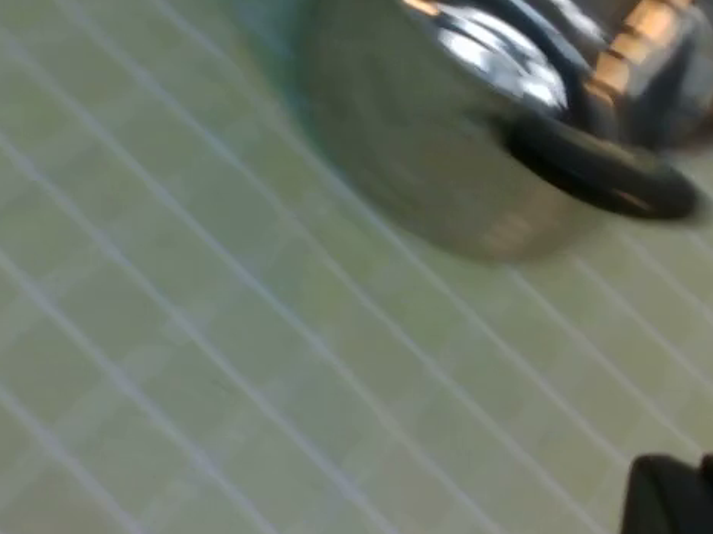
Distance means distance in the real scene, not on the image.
[request] Can you measure point column 343, row 126 to point column 199, row 286?
[reply] 10.8 cm
[request] Need the closer of point column 196, row 2 and point column 409, row 527 to the camera.
[reply] point column 409, row 527
[request] How far is point column 343, row 126 from where the picture was taken?
[reply] 46.1 cm
